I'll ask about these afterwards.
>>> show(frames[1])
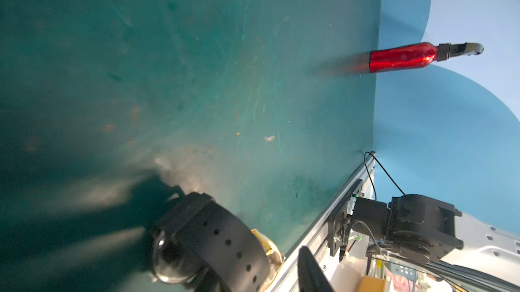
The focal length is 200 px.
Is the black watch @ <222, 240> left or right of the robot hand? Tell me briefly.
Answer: The black watch @ <222, 240> lies to the gripper's left.
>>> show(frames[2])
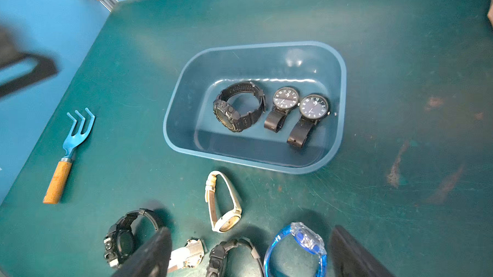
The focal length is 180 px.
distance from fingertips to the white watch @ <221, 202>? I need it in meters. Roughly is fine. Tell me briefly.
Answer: Distance from the fingertips to the white watch @ <221, 202>: 0.19 meters.
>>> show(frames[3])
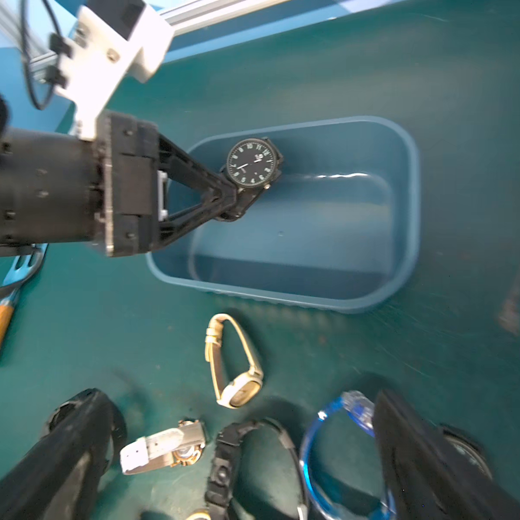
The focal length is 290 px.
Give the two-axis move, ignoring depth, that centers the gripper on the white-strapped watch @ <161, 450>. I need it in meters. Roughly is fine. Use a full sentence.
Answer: You point straight at the white-strapped watch @ <161, 450> after moving 0.06 meters left and 0.14 meters down.
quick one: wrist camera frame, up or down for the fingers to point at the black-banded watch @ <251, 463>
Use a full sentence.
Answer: In the gripper's camera frame, the direction toward the black-banded watch @ <251, 463> is down.
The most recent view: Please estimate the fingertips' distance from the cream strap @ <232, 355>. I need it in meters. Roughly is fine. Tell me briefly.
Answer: The cream strap @ <232, 355> lies roughly 0.20 meters from the fingertips.
